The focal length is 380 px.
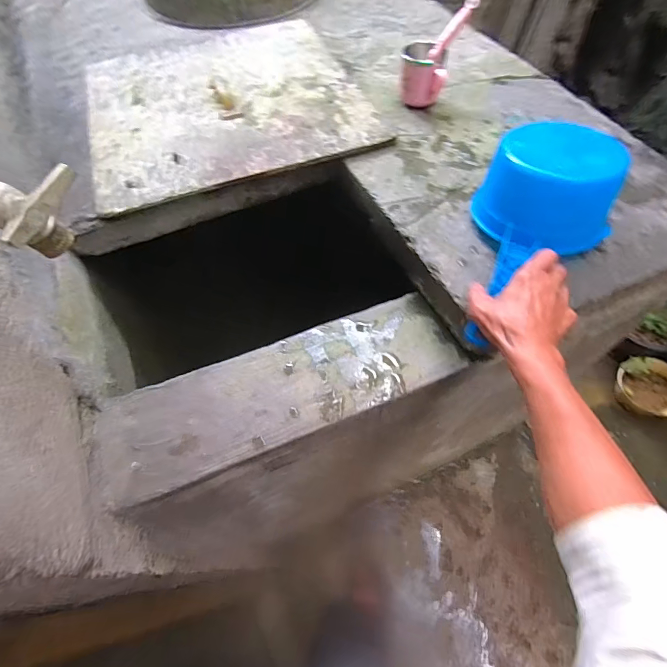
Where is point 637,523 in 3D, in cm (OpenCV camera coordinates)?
(22.0, 13.7, 26.5)

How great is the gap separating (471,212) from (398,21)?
65.5cm

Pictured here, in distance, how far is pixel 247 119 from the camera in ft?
2.33

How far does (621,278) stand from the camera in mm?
504

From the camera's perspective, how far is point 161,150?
675 millimetres

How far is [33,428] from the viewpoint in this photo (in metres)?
0.37

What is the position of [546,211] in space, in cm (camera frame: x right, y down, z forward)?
(26.7, -15.1, 47.7)

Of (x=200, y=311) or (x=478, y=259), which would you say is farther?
(x=200, y=311)

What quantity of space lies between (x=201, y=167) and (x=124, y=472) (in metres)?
0.48

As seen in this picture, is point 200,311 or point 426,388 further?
point 200,311

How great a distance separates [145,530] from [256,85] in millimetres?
795

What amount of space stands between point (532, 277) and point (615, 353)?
1.36 meters

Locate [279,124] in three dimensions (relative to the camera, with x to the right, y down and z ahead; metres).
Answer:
(-0.095, -0.371, 0.702)

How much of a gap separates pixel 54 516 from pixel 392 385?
382 millimetres

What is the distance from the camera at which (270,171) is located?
0.65m

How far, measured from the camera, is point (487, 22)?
1706mm

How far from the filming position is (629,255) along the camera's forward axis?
521 mm

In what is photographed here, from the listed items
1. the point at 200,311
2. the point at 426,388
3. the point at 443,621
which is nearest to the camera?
the point at 426,388

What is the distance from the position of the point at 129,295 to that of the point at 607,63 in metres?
2.08

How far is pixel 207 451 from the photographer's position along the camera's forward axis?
0.47 metres

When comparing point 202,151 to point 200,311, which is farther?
point 200,311

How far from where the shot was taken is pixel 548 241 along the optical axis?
0.49 m

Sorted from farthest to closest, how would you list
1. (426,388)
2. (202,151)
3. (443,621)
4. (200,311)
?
1. (443,621)
2. (200,311)
3. (202,151)
4. (426,388)
